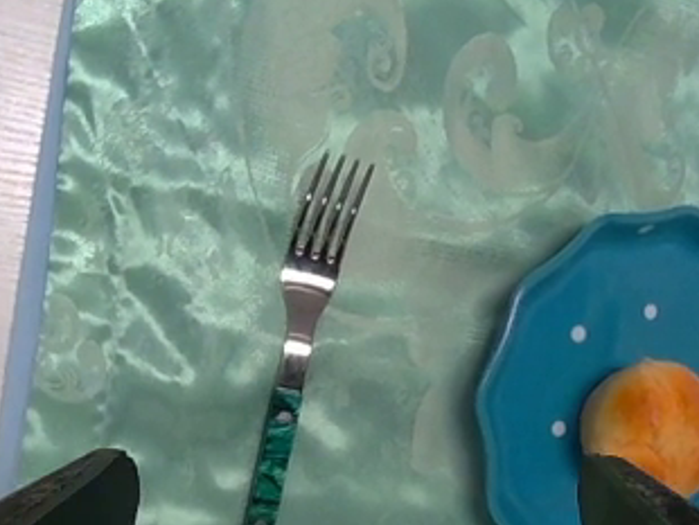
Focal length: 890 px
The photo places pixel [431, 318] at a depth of 16 inches.
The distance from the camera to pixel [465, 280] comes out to 16 inches.
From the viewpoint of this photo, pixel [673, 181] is 17 inches away.
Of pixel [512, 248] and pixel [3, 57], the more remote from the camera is pixel [512, 248].
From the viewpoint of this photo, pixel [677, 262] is 17 inches away.
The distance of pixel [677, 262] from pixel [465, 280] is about 4 inches.
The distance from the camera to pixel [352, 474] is 15 inches.
